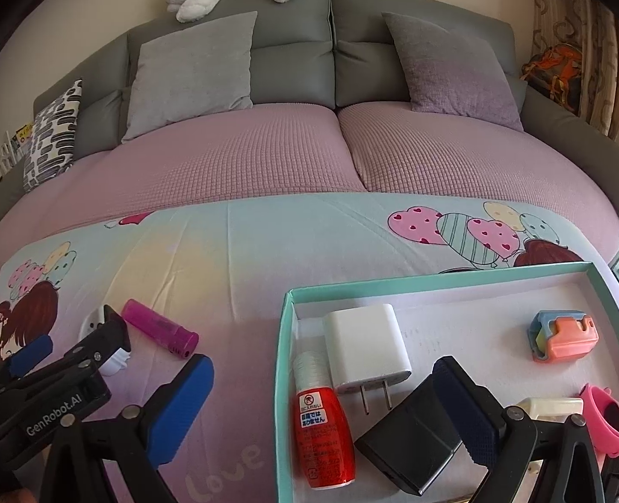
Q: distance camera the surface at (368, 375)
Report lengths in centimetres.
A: 11.4
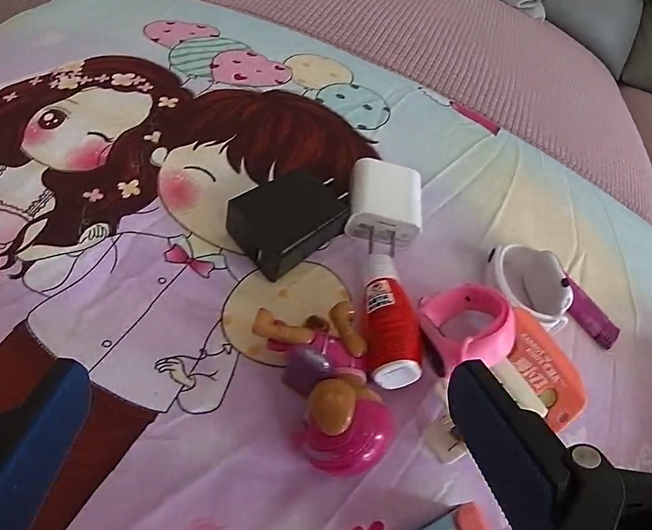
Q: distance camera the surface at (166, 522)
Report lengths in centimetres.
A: 14.7
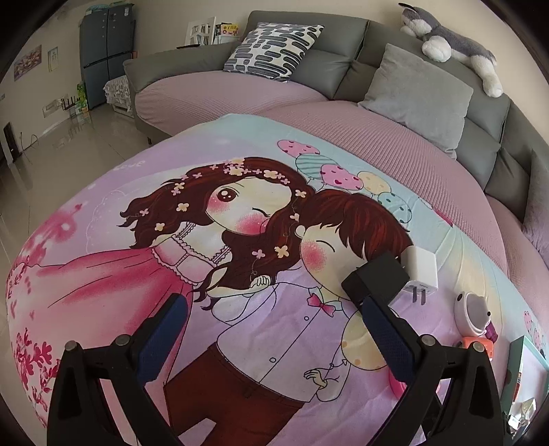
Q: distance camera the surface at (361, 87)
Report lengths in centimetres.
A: 67.7
